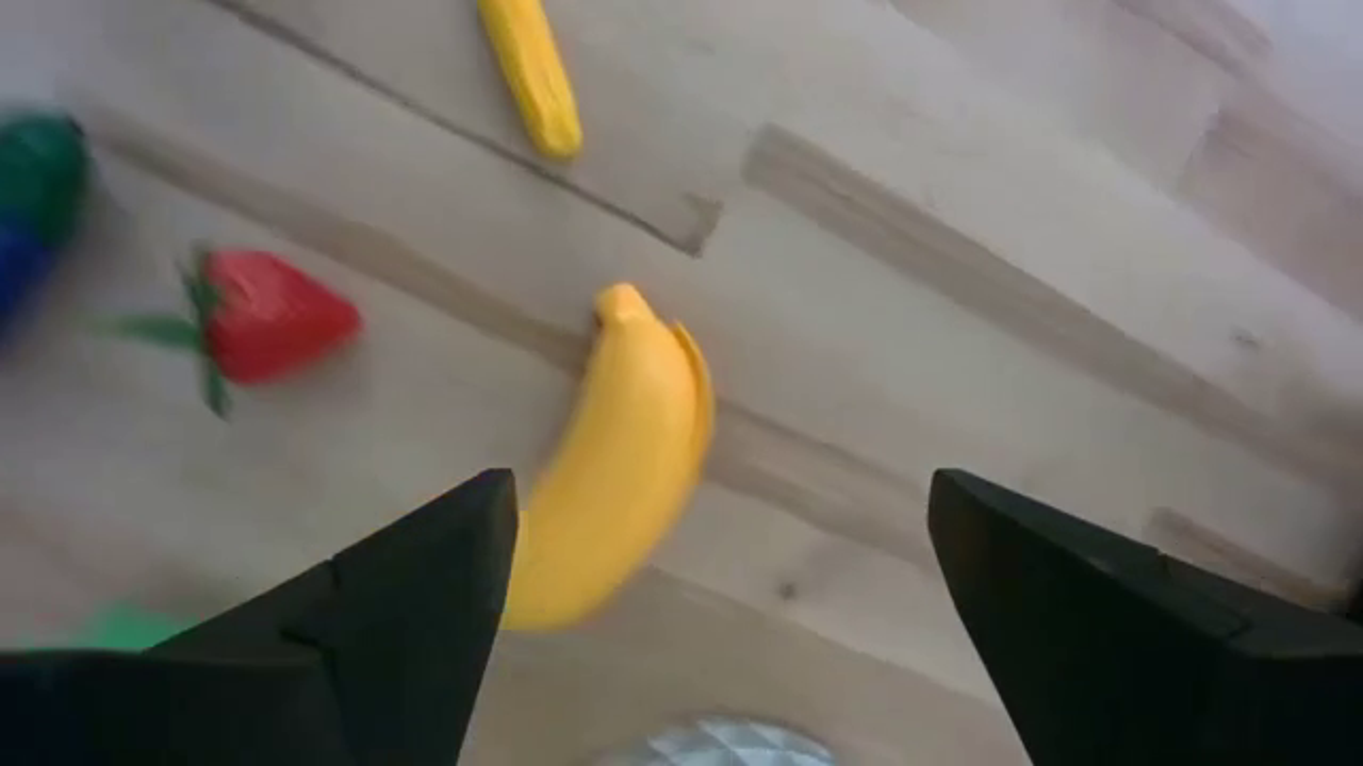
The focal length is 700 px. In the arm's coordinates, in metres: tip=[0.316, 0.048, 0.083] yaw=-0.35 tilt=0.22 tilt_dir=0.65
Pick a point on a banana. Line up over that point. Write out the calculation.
Banana: pixel (612, 460)
Where the gripper would land: (685, 403)
Gap right in the image ~ -0.019 m
Gap up in the image ~ -0.014 m
Image right, in the arm's axes = (cos(yaw), sin(yaw)) = (cos(-0.35), sin(-0.35)) = (0.939, -0.343)
Image up, in the arm's axes = (-sin(yaw), cos(yaw)) = (0.343, 0.939)
Move = gap right * image right + gap up * image up = -0.019 * (0.939, -0.343) + (-0.014) * (0.343, 0.939) = (-0.023, -0.007) m
Target = tip + move = (0.316, 0.048) + (-0.023, -0.007) = (0.293, 0.041) m
Distance to move = sqrt((-0.023)**2 + (-0.007)**2) = 0.024 m
Already lined up (within 0.02 m)? 0.024 >= 0.02, so no
